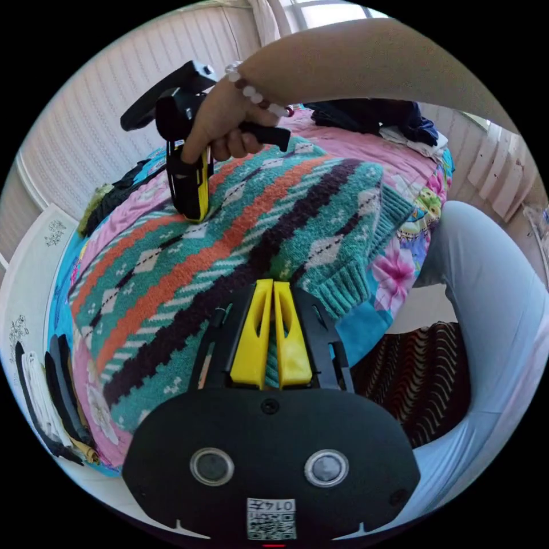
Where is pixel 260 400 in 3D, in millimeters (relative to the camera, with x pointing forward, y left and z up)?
(47, 6, -42)

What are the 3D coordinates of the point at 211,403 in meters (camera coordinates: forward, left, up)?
(0.045, 0.023, -0.044)

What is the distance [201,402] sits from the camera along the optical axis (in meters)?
0.04

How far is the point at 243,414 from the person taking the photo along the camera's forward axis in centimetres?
4.2

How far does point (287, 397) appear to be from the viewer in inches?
1.89

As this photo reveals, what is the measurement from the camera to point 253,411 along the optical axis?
0.04m

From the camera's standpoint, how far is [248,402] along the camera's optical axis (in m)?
0.05

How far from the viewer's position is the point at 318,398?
4.7 cm

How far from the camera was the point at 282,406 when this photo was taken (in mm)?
45

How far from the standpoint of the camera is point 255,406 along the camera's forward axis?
0.04 m

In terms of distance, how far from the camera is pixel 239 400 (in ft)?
0.15
